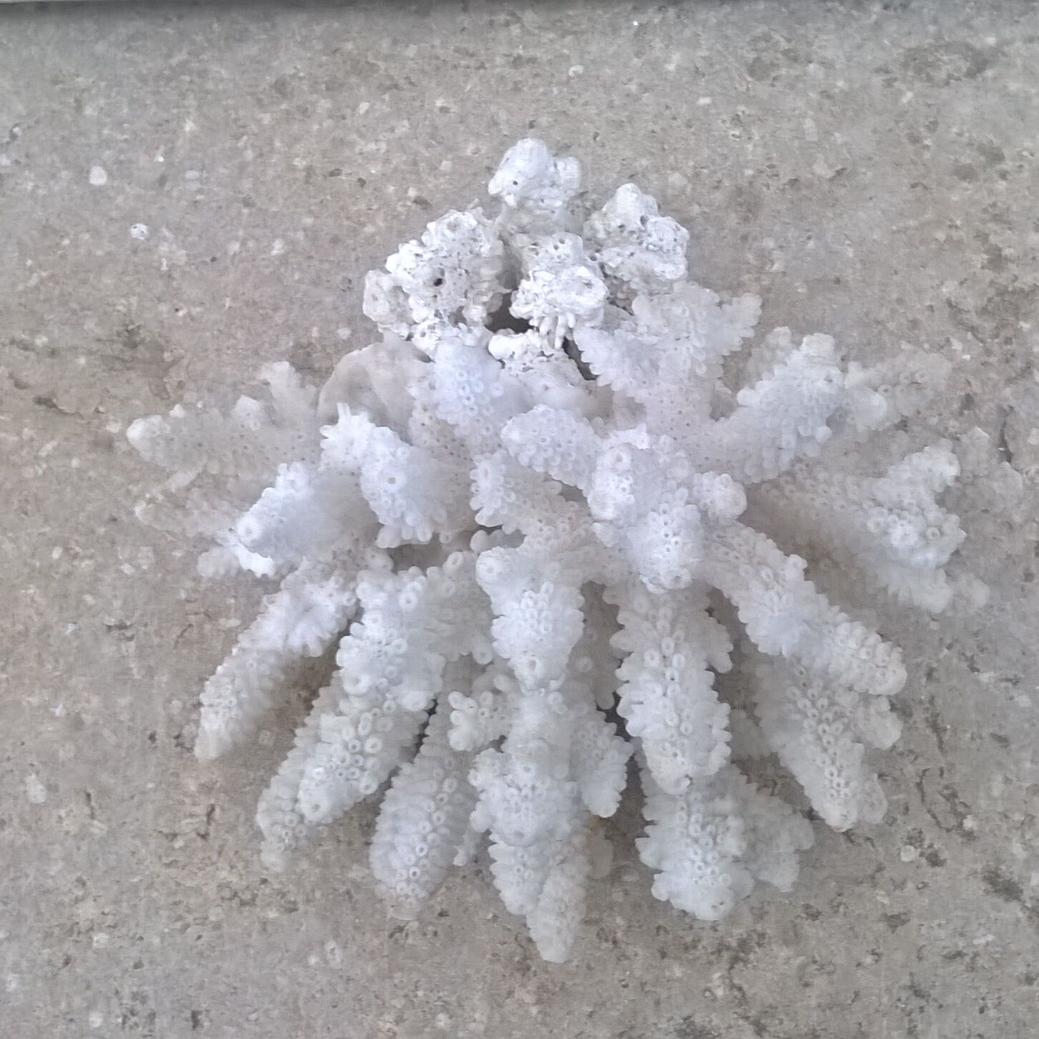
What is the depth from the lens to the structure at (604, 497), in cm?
27.9
